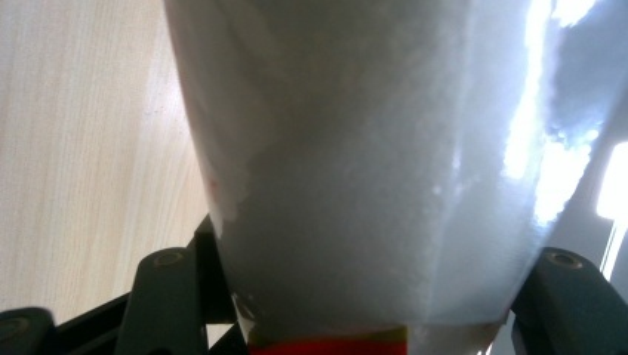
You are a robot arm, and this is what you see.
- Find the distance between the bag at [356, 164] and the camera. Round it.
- 5 cm, roughly.
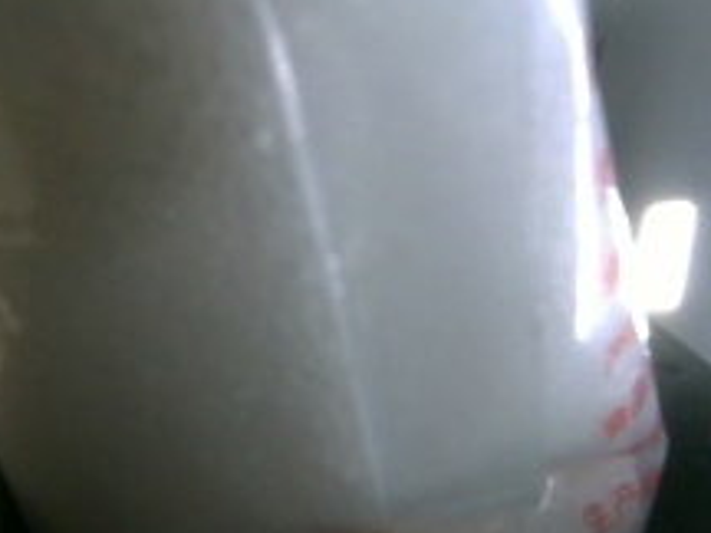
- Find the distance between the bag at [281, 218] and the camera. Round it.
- 6 cm, roughly.
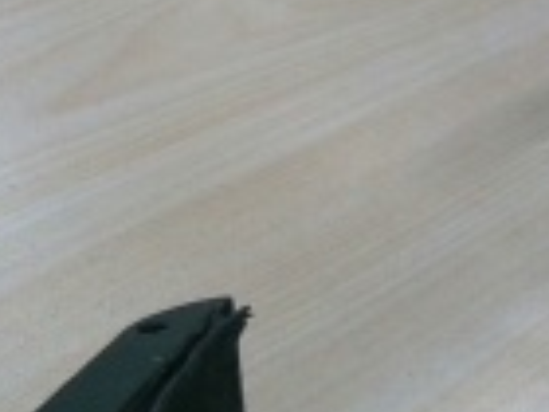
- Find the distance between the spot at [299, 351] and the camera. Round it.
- 18 cm, roughly.
